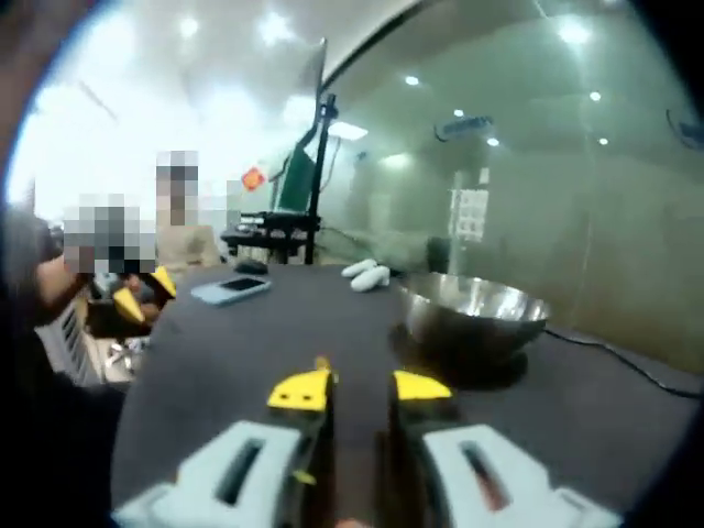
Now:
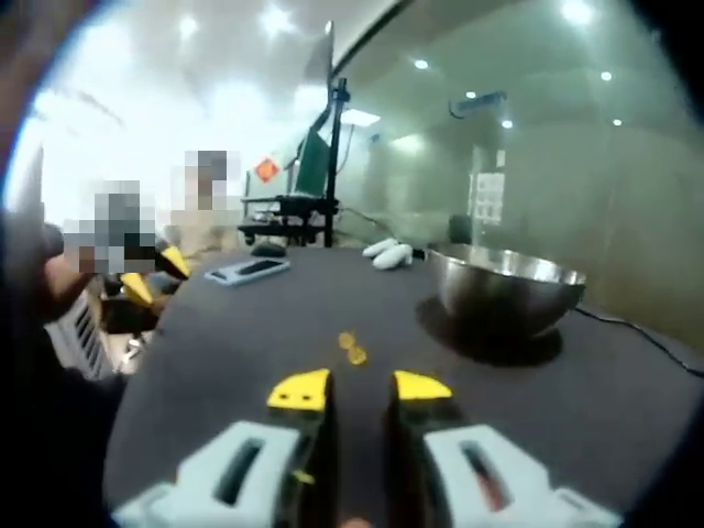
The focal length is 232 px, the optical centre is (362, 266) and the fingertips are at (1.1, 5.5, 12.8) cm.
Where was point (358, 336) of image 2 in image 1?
[331, 361]
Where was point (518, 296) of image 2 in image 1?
[478, 333]
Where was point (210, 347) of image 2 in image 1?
[200, 366]
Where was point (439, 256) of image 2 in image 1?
[407, 293]
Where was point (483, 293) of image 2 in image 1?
[444, 329]
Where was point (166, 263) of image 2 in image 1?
[153, 281]
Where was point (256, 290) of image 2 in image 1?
[241, 310]
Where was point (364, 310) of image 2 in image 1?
[340, 335]
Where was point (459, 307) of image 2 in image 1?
[424, 339]
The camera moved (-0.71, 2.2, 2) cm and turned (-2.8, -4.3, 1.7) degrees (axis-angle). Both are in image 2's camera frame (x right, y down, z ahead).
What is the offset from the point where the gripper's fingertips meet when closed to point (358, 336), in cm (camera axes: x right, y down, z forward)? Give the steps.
In image 1: (331, 361)
Lens distortion: too large to triangulate
Depth ≈ 23.1 cm
Right of the camera ≈ -0.4 cm
Down from the camera ≈ 7.2 cm
From the fingertips = (right, down, depth) - fingertips = (-0.4, 7.2, 23.1) - (1.1, 5.5, 12.8) = (-1.5, 1.7, 10.3) cm
Between the fingers? no
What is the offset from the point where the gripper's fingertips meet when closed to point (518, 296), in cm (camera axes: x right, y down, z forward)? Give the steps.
In image 1: (478, 333)
Lens distortion: too large to triangulate
Depth ≈ 14.9 cm
Right of the camera ≈ 12.1 cm
Down from the camera ≈ 2.3 cm
From the fingertips = (right, down, depth) - fingertips = (12.1, 2.3, 14.9) - (1.1, 5.5, 12.8) = (11.0, -3.2, 2.1) cm
Between the fingers? no
